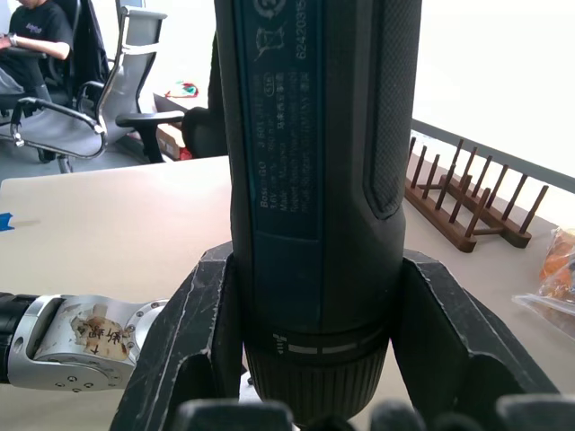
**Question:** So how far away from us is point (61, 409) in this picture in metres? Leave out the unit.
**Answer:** 0.26

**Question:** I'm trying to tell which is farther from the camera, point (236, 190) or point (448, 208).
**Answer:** point (448, 208)

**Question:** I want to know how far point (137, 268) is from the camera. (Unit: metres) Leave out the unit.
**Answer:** 0.40

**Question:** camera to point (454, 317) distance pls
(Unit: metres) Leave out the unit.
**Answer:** 0.06

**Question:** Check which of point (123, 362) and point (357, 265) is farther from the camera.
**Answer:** point (123, 362)

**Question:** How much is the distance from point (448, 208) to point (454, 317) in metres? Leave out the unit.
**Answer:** 0.60

